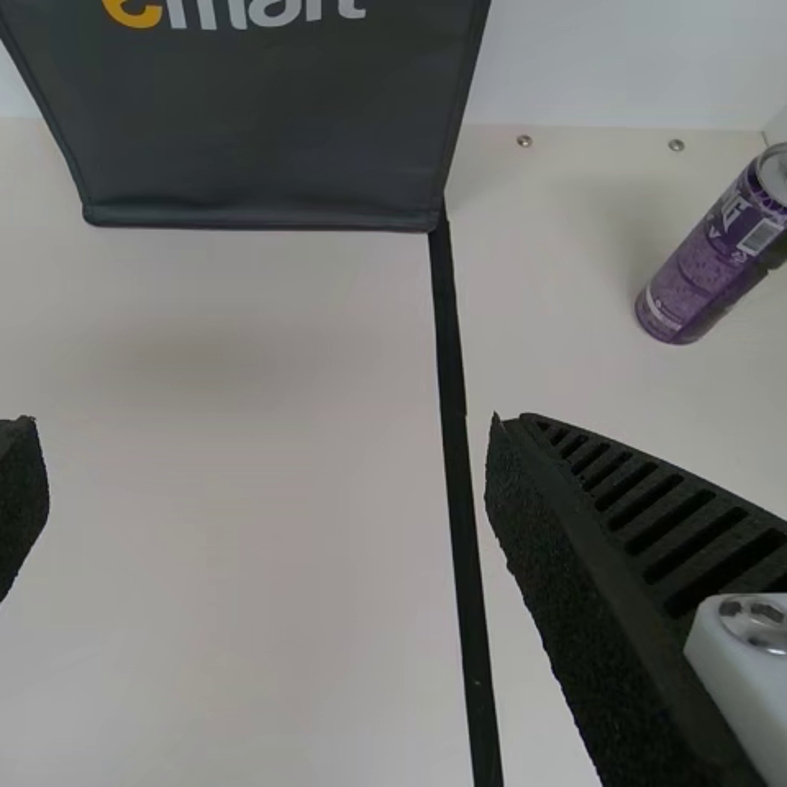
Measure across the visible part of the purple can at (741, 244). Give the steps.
True size ≈ 5.5 cm
Opposite edges: (710, 209), (767, 274)
Apparent size = sqrt((767 - 710)^2 + (274 - 209)^2) = 86 px
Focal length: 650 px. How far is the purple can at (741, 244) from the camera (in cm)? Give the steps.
Depth = focal length * true size / apparent size = 650 * 5.5 / 86 = 41.6 cm
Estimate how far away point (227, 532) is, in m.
0.430
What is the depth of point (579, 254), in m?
0.530
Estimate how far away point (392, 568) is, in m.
0.423
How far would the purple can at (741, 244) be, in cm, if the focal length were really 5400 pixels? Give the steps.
Depth = focal length * true size / apparent size = 5400 * 5.5 / 86 = 345.3 cm
